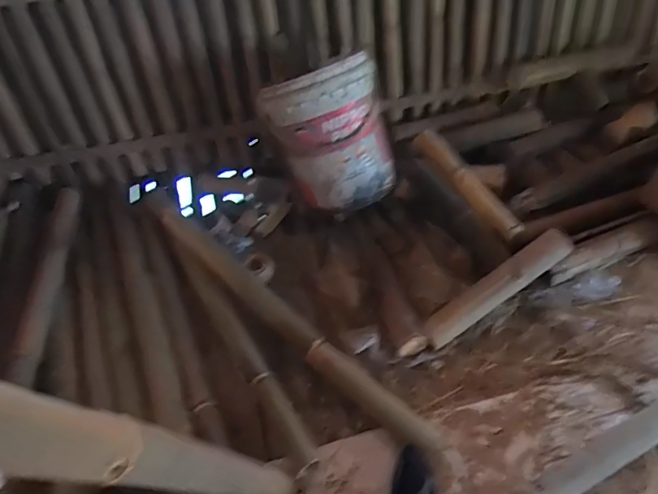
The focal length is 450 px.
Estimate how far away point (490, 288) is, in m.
1.048
